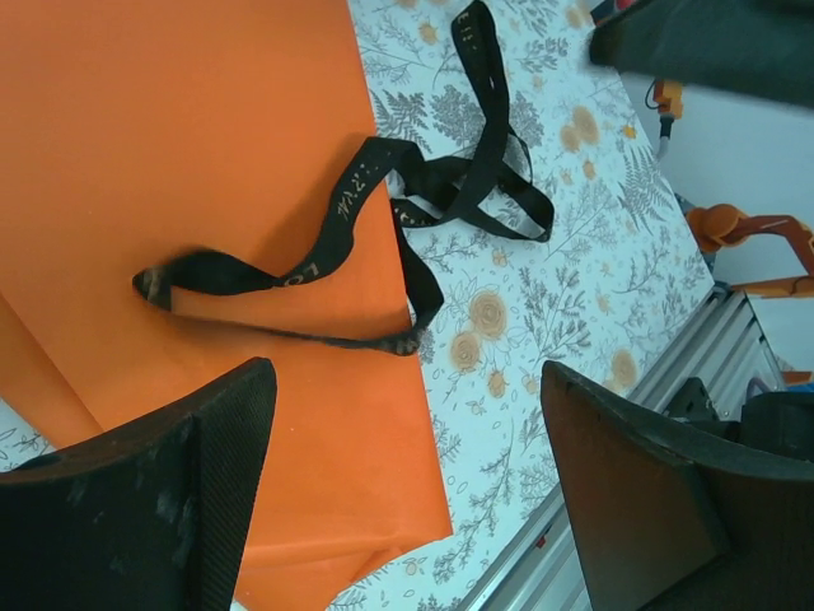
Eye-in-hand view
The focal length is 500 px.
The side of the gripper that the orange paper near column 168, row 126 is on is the left.
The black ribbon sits 11 in from the gripper's fingertips.
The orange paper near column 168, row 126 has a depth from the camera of 10 in.
